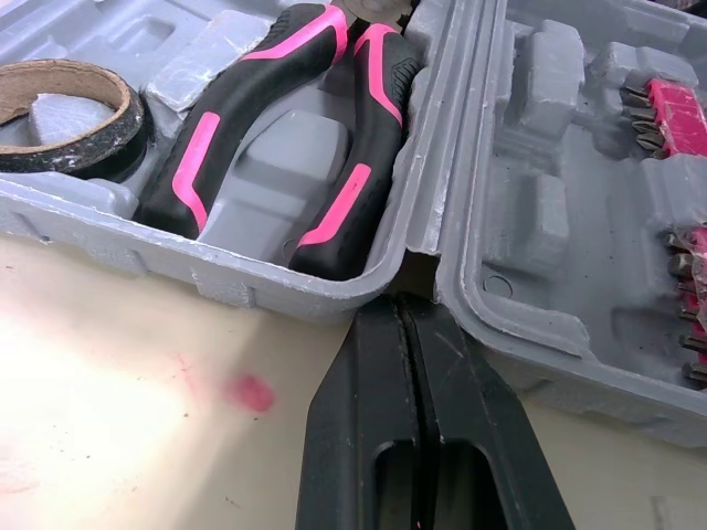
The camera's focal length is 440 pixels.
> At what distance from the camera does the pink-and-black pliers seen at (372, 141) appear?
Looks like 11 cm.
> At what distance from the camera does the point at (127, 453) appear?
Looks like 8 cm.
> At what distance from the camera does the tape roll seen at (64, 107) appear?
Looks like 11 cm.
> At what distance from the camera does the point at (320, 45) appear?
Looks like 13 cm.
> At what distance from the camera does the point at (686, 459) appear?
Looks like 10 cm.
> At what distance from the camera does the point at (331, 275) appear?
Looks like 9 cm.
